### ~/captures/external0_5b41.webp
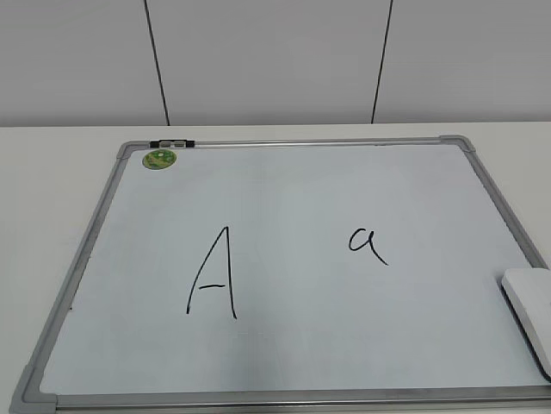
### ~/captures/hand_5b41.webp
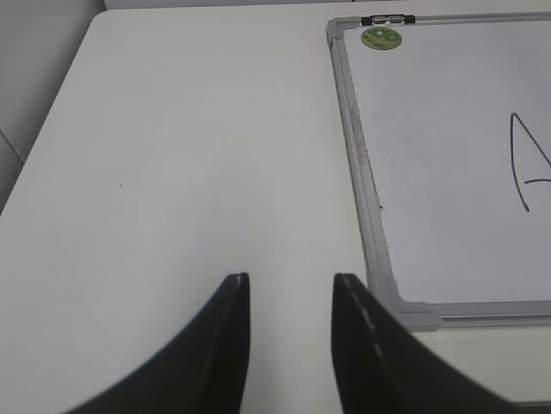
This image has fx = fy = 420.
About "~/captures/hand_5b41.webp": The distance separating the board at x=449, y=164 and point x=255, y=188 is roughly 205 mm.
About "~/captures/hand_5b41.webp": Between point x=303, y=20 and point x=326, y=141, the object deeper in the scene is point x=303, y=20.
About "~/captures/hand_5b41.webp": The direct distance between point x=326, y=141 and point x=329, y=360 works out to 240 mm.
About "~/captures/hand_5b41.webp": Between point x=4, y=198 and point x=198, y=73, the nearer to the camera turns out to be point x=4, y=198.
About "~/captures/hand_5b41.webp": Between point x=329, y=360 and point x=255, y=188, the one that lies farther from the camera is point x=255, y=188.
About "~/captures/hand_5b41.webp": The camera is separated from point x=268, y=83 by 547 mm.
